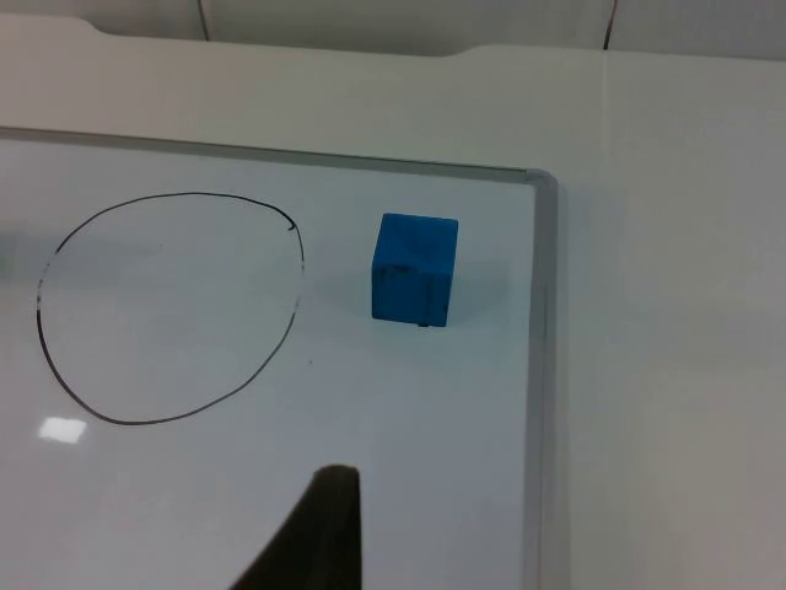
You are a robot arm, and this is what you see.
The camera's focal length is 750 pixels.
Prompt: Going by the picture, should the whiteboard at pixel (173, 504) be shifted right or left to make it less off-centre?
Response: right

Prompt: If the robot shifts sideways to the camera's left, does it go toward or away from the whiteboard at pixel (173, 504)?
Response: toward

